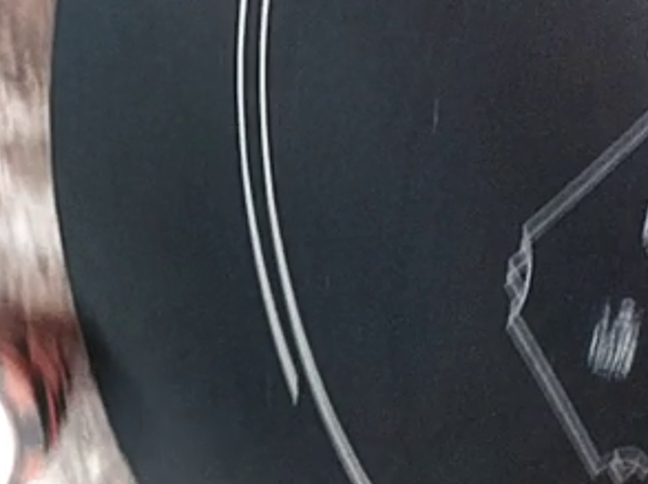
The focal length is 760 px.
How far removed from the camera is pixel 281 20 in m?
0.179

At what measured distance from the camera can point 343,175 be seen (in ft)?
0.606

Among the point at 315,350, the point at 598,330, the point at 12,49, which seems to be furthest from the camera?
the point at 598,330

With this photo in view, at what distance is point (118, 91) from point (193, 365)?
68 millimetres

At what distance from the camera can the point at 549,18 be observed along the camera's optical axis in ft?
0.645

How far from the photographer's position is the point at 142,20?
0.559 feet

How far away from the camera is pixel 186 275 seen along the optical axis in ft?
0.580

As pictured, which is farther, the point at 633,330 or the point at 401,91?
the point at 633,330

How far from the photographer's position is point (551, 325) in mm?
202

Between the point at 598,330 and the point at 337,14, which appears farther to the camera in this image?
the point at 598,330

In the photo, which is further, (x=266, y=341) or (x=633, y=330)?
(x=633, y=330)

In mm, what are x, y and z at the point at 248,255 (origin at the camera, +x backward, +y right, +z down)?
(-180, -18, 3)

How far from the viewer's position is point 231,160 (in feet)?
0.583

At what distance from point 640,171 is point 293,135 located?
103 mm

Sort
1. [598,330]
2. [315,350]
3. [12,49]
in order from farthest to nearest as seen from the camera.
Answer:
[598,330] → [315,350] → [12,49]

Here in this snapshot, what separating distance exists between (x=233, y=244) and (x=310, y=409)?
1.81 inches

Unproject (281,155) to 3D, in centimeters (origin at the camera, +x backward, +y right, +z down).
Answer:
(-18.1, -1.0, -2.1)

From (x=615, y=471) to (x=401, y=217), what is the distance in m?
0.104

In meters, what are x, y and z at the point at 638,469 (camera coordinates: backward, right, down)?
(-0.214, 0.099, 0.068)

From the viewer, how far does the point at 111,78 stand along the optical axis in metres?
0.169

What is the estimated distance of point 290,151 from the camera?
0.181 meters

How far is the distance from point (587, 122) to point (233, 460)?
0.426 ft

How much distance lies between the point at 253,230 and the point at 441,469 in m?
0.082
